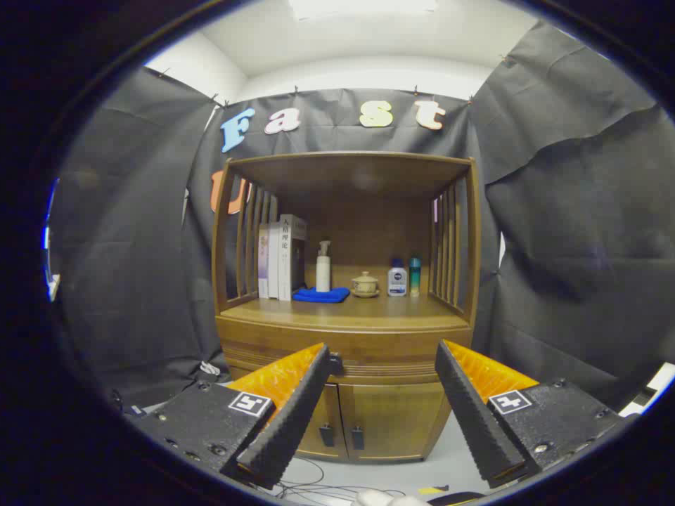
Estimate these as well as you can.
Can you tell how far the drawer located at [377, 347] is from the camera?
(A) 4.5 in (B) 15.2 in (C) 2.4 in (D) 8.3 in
(B)
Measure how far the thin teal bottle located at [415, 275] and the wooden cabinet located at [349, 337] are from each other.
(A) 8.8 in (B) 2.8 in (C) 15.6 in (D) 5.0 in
(C)
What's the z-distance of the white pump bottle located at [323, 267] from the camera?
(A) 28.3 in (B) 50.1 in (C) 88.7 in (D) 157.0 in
(A)
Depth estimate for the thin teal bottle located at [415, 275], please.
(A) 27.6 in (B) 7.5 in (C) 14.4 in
(A)
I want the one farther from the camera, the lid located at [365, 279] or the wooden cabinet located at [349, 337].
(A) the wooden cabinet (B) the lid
(B)
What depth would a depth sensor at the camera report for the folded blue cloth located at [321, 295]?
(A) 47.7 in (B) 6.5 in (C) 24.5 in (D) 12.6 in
(C)
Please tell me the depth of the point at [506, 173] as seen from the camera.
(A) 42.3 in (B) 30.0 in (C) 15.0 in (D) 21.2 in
(B)
